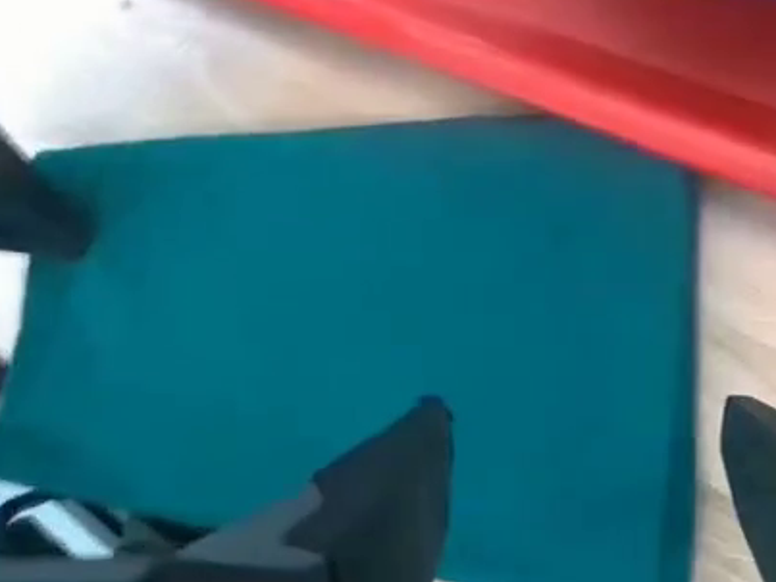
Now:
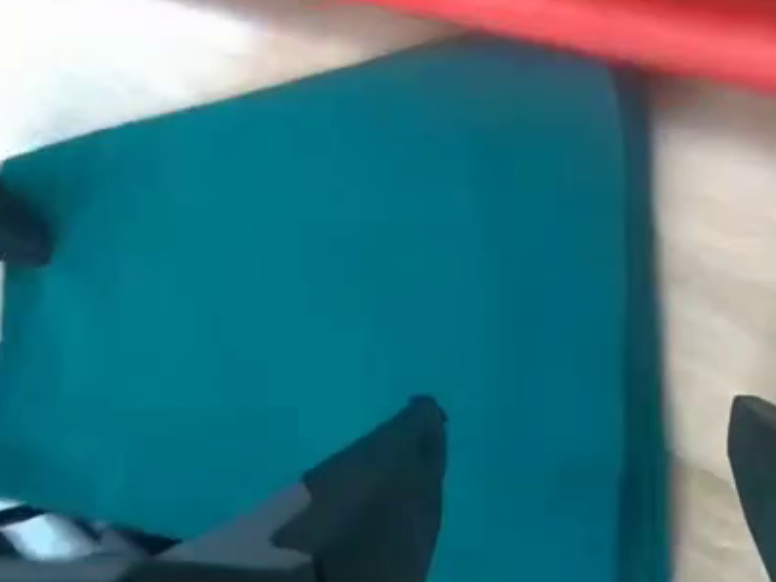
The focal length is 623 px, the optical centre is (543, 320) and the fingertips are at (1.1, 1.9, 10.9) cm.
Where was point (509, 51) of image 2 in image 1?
[581, 132]
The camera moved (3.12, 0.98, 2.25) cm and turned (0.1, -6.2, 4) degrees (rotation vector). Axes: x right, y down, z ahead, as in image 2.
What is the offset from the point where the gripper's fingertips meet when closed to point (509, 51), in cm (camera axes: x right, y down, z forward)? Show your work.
Same point in image 1: (581, 132)
Lens distortion: small
With the camera's turn undone = (581, 132) rotated by (-0.1, 6.2, -4) degrees = (636, 126)
Disparity in x = 636 − 509 = 127 px
Pixels from centre = 636 − 543 = 93 px
Depth = (focal length × move right − pixels from centre × move ahead) / disparity = (623 × 3.12 − 93 × 2.25) / 127 = (1943.76 − 209.25) / 127 = 1734.51 / 127 = 13.7 cm
Right of the camera = (x − centre x) × depth / focal length = (509 − 543) × 13.7 / 623 = -0.7 cm
Down from the camera = (y − centre y) × depth / focal length = (51 − 320) × 13.7 / 623 = -5.9 cm
Offset = (right, down, depth) − fingertips = (-0.7, -5.9, 13.7) − (1.1, 1.9, 10.9) = (-1.8, -7.8, 2.8) cm
Would the fingertips close on that exact spot? no
